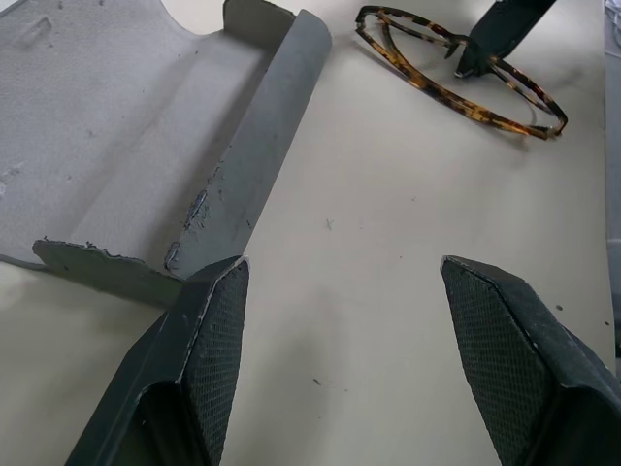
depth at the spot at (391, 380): 12.6 cm
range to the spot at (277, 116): 14.7 cm
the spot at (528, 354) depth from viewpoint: 6.4 cm
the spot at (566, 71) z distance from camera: 24.0 cm
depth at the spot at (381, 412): 12.0 cm
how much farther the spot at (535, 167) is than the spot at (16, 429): 8.7 cm
